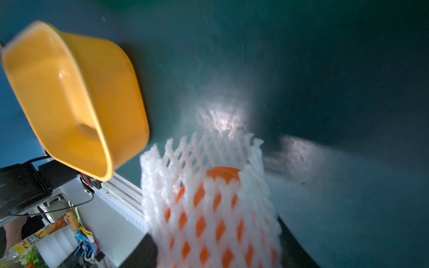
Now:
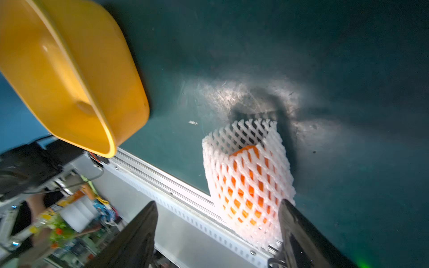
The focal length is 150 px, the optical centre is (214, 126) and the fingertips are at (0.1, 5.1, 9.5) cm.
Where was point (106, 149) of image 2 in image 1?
[102, 172]
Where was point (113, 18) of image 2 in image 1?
[127, 55]
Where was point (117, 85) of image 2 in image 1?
[122, 112]
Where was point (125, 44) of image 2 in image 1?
[134, 77]
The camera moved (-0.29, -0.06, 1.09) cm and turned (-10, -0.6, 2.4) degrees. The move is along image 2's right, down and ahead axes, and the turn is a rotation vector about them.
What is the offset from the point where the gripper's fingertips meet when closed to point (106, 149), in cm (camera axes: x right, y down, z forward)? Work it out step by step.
Match in image 1: (102, 172)
Lens distortion: small
With the camera's turn undone = (102, 172) rotated by (10, 0.6, -2.4) degrees = (110, 149)
Parallax in x = 110 - 106 = 4 px, too small to triangulate
Depth by eye: about 19.1 cm
Right of the camera = (x - centre x) * depth / focal length = (106 - 214) * 19.1 / 150 = -13.8 cm
Down from the camera = (y - centre y) * depth / focal length = (149 - 126) * 19.1 / 150 = 2.9 cm
Offset = (right, down, depth) - fingertips = (-13.8, 2.9, 19.1) - (0.1, 5.1, 9.5) = (-13.9, -2.2, 9.6) cm
Between the fingers? no
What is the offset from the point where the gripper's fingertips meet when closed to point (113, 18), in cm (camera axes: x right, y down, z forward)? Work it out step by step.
Match in image 1: (127, 55)
Lens distortion: small
With the camera's turn undone = (127, 55) rotated by (10, 0.6, -2.4) degrees = (116, 25)
Parallax in y = 25 - 18 = 7 px, too small to triangulate
Depth by eye: about 16.5 cm
Right of the camera: about -11.1 cm
Down from the camera: about -11.0 cm
Offset = (right, down, depth) - fingertips = (-11.1, -11.0, 16.5) - (0.1, 5.1, 9.5) = (-11.2, -16.1, 7.0) cm
Between the fingers? no
